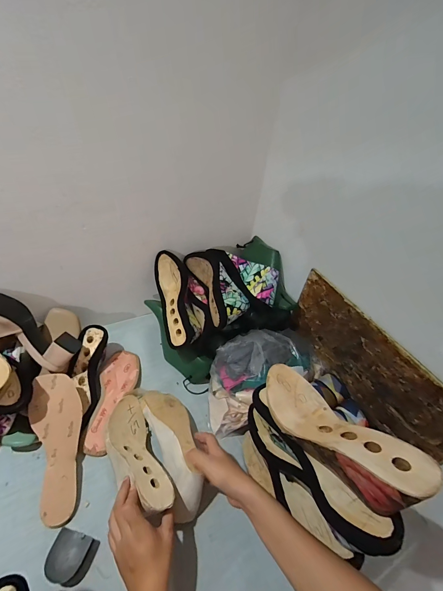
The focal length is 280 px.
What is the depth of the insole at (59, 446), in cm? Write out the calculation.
Edges: (55, 373), (55, 528)
Physical span: about 28.3 cm
Span in pixels = 528 - 373 = 155 px
Distance = focal length * physical span / span in pixels = 280 * 28.3 / 155 = 51.1 cm
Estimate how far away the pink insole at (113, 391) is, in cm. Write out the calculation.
Edges: (132, 353), (84, 454)
Physical span: about 24.3 cm
Span in pixels = sqrt((132 - 84)^2 + (454 - 353)^2) = 112 px
Distance = focal length * physical span / span in pixels = 280 * 24.3 / 112 = 60.8 cm
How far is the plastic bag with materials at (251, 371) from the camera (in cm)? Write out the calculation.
Edges: (209, 423), (313, 350)
Physical span: about 28.1 cm
Span in pixels = sqrt((313 - 209)^2 + (423 - 350)^2) = 127 px
Distance = focal length * physical span / span in pixels = 280 * 28.1 / 127 = 62.0 cm
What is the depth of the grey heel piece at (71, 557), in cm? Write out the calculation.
Edges: (81, 532), (57, 584)
Physical span: about 8.7 cm
Span in pixels = sqrt((81 - 57)^2 + (584 - 532)^2) = 57 px
Distance = focal length * physical span / span in pixels = 280 * 8.7 / 57 = 42.7 cm
